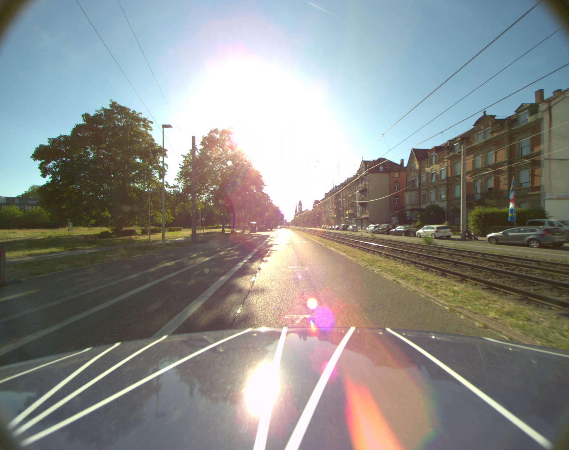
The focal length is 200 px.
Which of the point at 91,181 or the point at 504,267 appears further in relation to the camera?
the point at 91,181

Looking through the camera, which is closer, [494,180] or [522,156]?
[522,156]

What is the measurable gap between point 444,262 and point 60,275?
13894 mm

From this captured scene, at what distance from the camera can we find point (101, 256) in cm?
1009

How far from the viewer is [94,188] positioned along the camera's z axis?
20613mm

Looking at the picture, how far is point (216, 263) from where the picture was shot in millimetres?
9290

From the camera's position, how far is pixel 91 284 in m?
5.87

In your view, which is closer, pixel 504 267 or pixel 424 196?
pixel 504 267

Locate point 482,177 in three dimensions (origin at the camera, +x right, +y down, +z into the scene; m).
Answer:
(27.57, -6.95, 28.02)

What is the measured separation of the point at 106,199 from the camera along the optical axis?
21.6 metres

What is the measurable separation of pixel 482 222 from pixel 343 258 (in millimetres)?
23115

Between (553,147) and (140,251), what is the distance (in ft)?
132

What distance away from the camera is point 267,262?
8.92 m

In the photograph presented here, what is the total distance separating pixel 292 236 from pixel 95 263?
19.3m

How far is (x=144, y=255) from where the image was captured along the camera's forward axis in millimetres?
10887

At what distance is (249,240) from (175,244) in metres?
8.54

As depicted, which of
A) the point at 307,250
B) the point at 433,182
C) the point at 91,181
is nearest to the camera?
the point at 307,250

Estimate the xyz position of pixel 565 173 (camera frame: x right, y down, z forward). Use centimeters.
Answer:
(3035, -580, 2169)

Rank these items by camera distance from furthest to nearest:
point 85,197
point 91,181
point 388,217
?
point 388,217 → point 85,197 → point 91,181

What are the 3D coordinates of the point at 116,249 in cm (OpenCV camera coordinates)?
(-1117, 148, 1321)

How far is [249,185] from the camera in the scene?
30.2 m

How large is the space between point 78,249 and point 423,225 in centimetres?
4227

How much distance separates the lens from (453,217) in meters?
33.4
